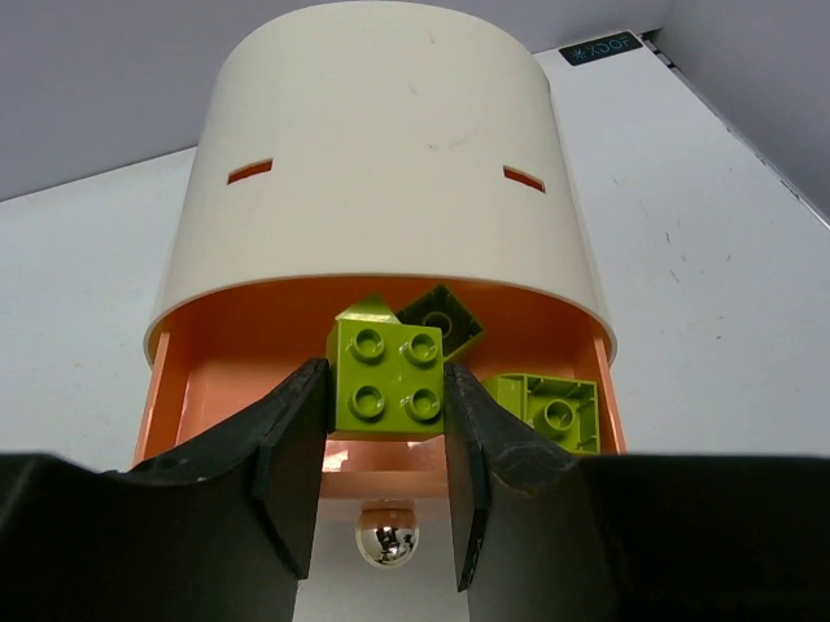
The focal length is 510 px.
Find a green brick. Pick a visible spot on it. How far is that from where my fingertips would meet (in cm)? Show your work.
Where the fingertips would meet: pixel (386, 373), depth ≈ 14.9 cm
Green brick: pixel (387, 366), depth ≈ 14.4 cm
Forward = object depth - fingertip depth = 14.4 - 14.9 = -0.5 cm
Right of the fingertips ≈ 0.0 cm
Down from the fingertips ≈ -0.3 cm
Straight-line distance = √(forward² + right² + down²) = √((-0.5)² + 0.0² + (-0.3)²) = 0.6 cm
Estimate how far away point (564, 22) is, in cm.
60.8
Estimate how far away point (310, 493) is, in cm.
12.0
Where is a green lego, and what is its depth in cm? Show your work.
Location: (438, 310)
Edges: (418, 300), (469, 350)
Span in the image = √((469 - 418)² + (350 - 300)²) = 71 px
Actual span ≈ 3.2 cm
Depth = focal length × actual span / span in the image = 510 × 3.2 / 71 = 23.0 cm
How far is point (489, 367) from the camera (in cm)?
23.7
